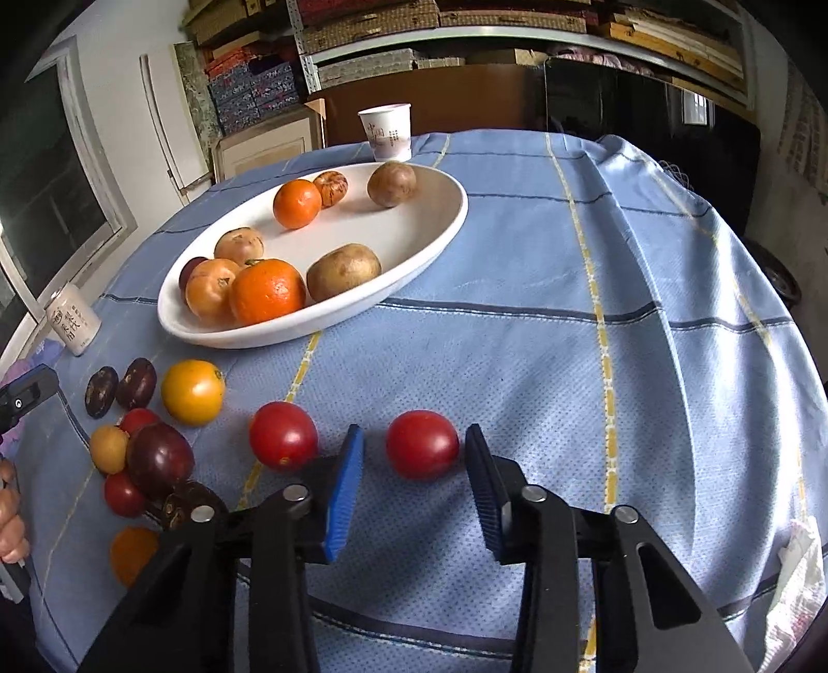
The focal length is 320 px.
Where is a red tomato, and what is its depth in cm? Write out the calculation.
Position in the image: (422, 450)
Endpoints: (385, 445), (460, 445)
Size in pixels = 460 - 385 = 75 px
Actual size ≈ 2.8 cm
Depth = focal length · actual size / size in pixels = 320 · 2.8 / 75 = 11.9 cm
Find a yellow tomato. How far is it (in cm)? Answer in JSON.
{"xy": [192, 391], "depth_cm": 13.3}
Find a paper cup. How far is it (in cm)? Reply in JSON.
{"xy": [387, 132], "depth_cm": 35.4}
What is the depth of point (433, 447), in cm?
11.0
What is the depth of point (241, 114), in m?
1.07
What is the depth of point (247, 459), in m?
0.14
